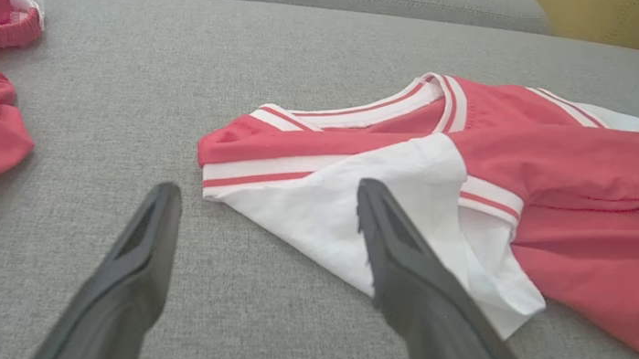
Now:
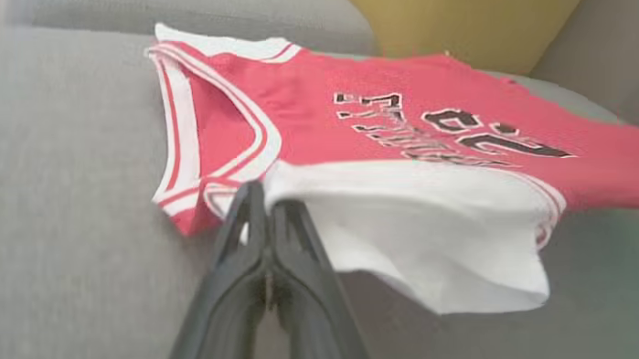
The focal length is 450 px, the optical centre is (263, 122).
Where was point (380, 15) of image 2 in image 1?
[559, 2]
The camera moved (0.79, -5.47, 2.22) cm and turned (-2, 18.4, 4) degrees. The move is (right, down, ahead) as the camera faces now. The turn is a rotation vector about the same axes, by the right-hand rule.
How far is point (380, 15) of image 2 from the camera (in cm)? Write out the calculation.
Same point in image 1: (559, 2)
Lens distortion: too large to triangulate
Depth ≈ 81.6 cm
